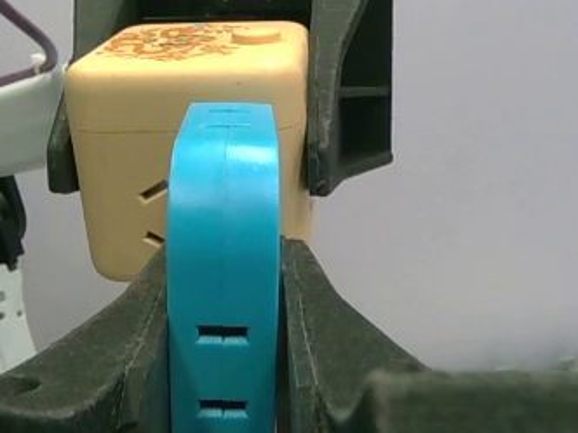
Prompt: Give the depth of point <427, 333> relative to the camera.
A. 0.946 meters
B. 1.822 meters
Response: A.

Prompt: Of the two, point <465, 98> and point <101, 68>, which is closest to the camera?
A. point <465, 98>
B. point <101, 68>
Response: B.

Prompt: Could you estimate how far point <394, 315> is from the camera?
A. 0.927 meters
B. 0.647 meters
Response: A.

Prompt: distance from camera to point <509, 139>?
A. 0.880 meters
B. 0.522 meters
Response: A.

